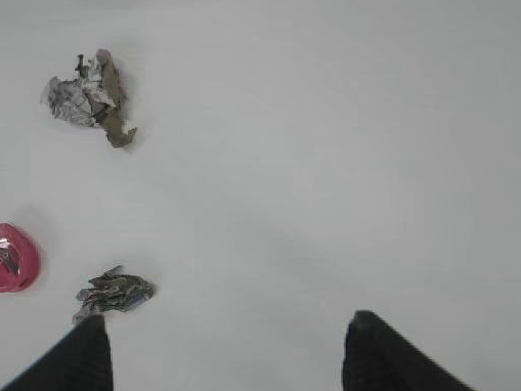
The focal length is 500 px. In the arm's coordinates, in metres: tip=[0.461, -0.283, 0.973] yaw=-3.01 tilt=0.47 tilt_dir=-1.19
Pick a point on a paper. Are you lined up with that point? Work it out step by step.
Paper: pixel (87, 100)
Spot straight below the gripper: (257, 271)
Error right in the image ≈ -0.110 m
Error up in the image ≈ 0.109 m
Image right, in the arm's axes = (cos(yaw), sin(yaw)) = (cos(-3.01), sin(-3.01)) = (-0.991, -0.131)
Image up, in the arm's axes = (-sin(yaw), cos(yaw)) = (0.131, -0.991)
Move = error right × image right + error up × image up = -0.110 × (-0.991, -0.131) + 0.109 × (0.131, -0.991) = (0.123, -0.094) m
Goal = tip + move = (0.461, -0.283) + (0.123, -0.094) = (0.584, -0.377) m
Distance to move = √(0.123² + (-0.094)²) = 0.155 m
Lined up (within 0.02 m)? 0.155 ≥ 0.02, so no
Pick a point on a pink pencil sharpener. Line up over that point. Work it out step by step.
Pink pencil sharpener: pixel (3, 262)
Spot straight below the gripper: (257, 271)
Error right in the image ≈ -0.155 m
Error up in the image ≈ 0.006 m
Image right, in the arm's axes = (cos(yaw), sin(yaw)) = (cos(-3.01), sin(-3.01)) = (-0.991, -0.131)
Image up, in the arm's axes = (-sin(yaw), cos(yaw)) = (0.131, -0.991)
Move = error right × image right + error up × image up = -0.155 × (-0.991, -0.131) + 0.006 × (0.131, -0.991) = (0.154, 0.014) m
Goal = tip + move = (0.461, -0.283) + (0.154, 0.014) = (0.615, -0.269) m
Distance to move = √(0.154² + 0.014²) = 0.155 m
Lined up already (within 0.02 m)? 0.155 ≥ 0.02, so no
